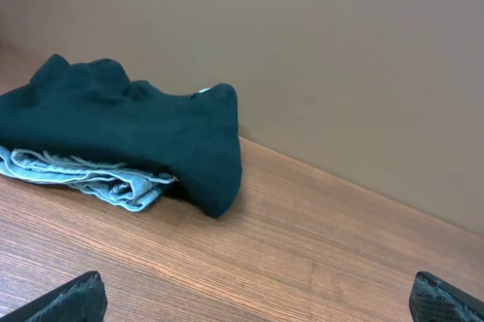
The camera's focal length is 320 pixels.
**Question:** Give the lateral move that would center the gripper on the blue garment at x=129, y=188. Measure in metres.
**Answer:** 0.145 left

**Question:** Estimate how much forward motion is left before the fingertips draw level with the blue garment at x=129, y=188. Measure in metres.
**Answer:** 0.235

**Question:** How far ahead of your fingertips is the dark garment at x=94, y=116, counting only the way the gripper faces? Measure in metres.
**Answer:** 0.276

**Question:** gripper has to go left to reach the dark garment at x=94, y=116? (Y/N)
**Answer:** Y

